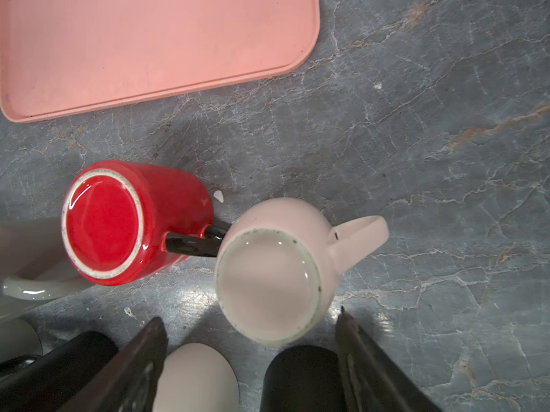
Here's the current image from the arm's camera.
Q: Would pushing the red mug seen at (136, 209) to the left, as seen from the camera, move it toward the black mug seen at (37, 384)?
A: Yes
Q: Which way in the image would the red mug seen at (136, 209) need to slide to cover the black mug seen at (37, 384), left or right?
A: Left
